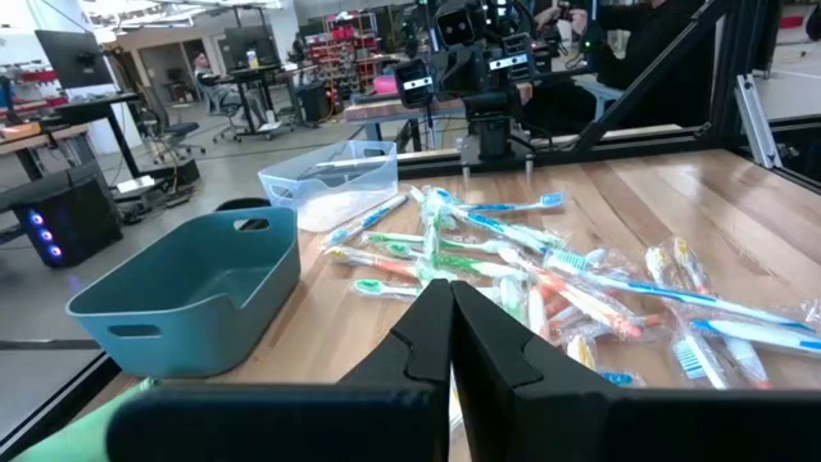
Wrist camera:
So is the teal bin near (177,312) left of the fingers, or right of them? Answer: left
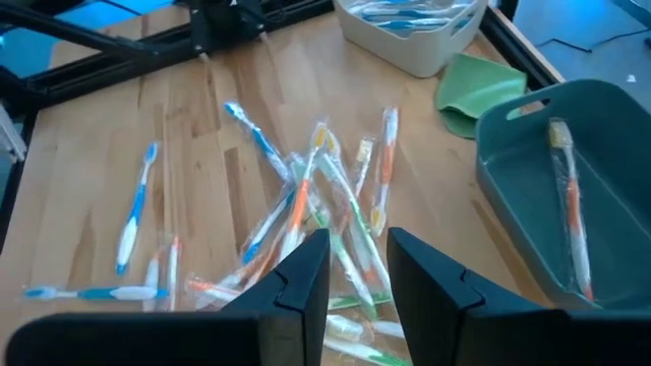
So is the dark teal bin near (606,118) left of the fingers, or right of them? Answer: right
